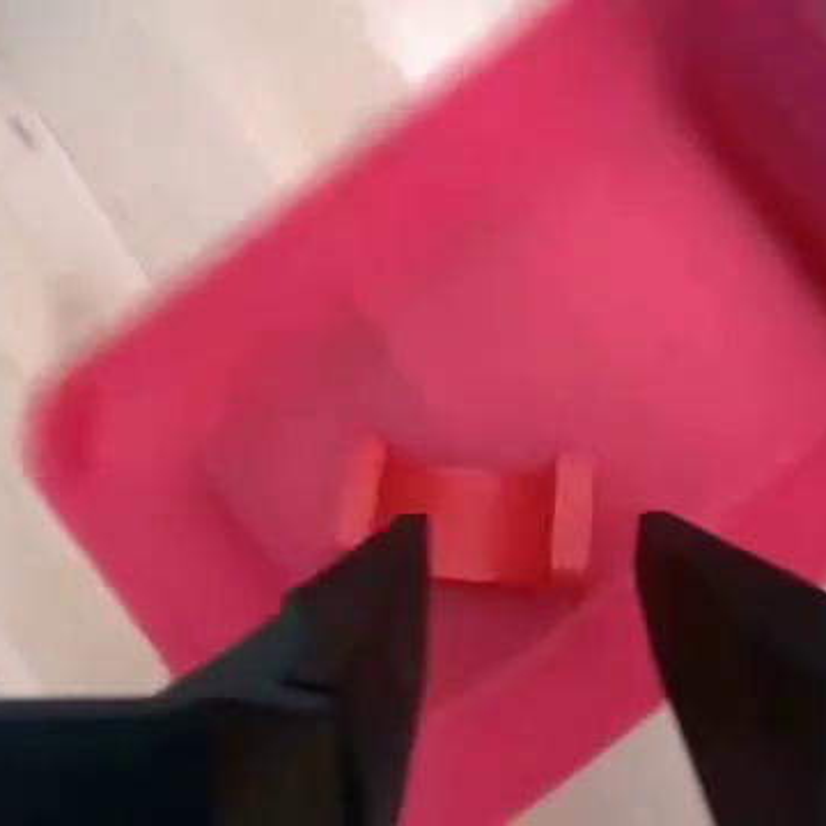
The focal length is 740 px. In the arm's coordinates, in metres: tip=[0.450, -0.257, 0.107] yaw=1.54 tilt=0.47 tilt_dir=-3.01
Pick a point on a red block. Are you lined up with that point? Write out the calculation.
Red block: pixel (469, 521)
Spot straight below the gripper: (534, 523)
Offset right in the image: about -0.017 m
Offset up in the image: about -0.001 m
Image right, in the arm's axes = (cos(yaw), sin(yaw)) = (cos(1.54), sin(1.54)) = (0.031, 1.000)
Image up, in the arm's axes = (-sin(yaw), cos(yaw)) = (-1.000, 0.031)
Move = offset right * image right + offset up * image up = -0.017 * (0.031, 1.000) + (-0.001) * (-1.000, 0.031) = (0.000, -0.017) m
New position = tip + move = (0.450, -0.257) + (0.000, -0.017) = (0.450, -0.274) m
Distance to move = sqrt(0.000^2 + (-0.017)^2) = 0.017 m
Lined up (within 0.02 m)? 0.017 < 0.02, so yes
